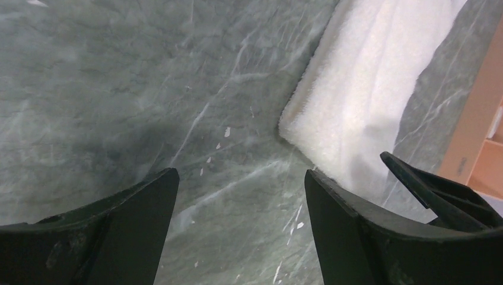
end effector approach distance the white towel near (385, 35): 12 cm
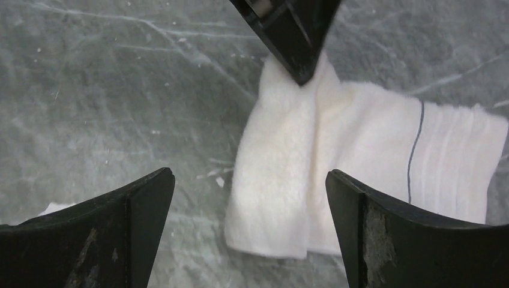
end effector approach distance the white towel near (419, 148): 7 cm
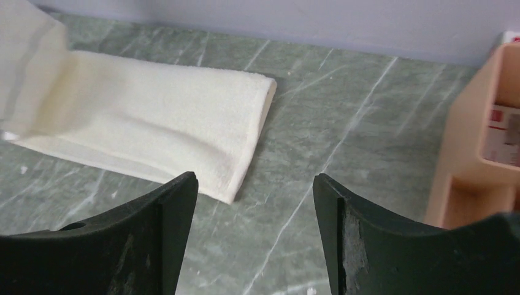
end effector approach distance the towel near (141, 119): 17 cm
